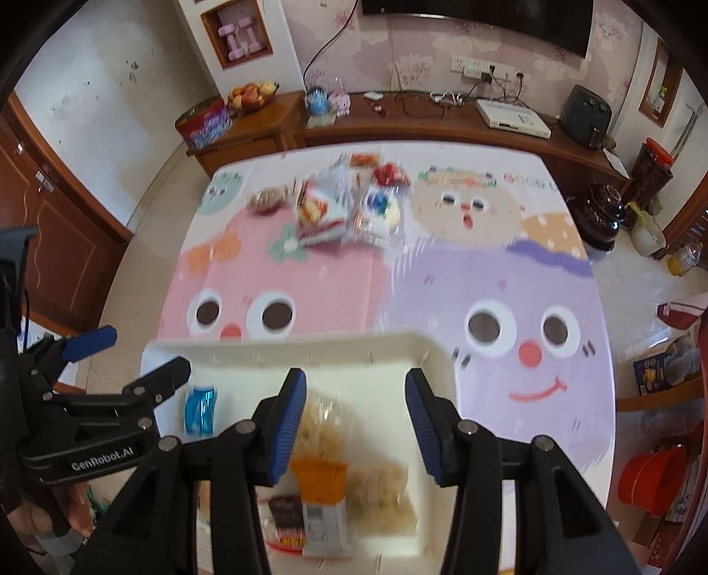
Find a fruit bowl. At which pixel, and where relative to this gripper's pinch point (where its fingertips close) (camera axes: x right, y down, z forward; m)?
(250, 95), offset (-0.461, -0.957, 0.734)

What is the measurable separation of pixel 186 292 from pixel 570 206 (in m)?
1.569

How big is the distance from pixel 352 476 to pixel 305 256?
271 millimetres

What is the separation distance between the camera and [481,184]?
0.366 meters

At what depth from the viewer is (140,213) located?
5.111ft

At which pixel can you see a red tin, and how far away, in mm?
(204, 122), 788 mm

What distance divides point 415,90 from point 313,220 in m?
1.307

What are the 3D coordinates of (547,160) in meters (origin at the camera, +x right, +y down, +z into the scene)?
(0.890, -0.666, 0.886)

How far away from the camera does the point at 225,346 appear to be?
0.765 feet

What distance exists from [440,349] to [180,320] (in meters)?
0.355

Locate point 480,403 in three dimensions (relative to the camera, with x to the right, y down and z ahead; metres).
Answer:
(0.133, 0.105, 0.252)

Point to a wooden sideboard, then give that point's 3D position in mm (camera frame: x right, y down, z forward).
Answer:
[398, 120], at (187, -786, 949)

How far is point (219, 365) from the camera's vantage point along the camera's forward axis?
294 mm

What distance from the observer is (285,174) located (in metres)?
0.430

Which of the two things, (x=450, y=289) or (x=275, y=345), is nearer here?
(x=275, y=345)

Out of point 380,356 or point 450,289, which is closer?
point 380,356

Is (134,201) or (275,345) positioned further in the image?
(134,201)

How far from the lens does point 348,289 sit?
0.325m

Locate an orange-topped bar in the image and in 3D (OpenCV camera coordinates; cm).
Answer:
(322,500), at (-2.9, 17.5, 19.5)

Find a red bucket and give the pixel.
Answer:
[651,476]

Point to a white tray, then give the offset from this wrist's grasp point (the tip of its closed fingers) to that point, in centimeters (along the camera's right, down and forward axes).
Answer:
(310, 350), offset (-4.1, 0.5, 11.1)

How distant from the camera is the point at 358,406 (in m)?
0.268

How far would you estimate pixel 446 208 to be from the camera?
354 mm
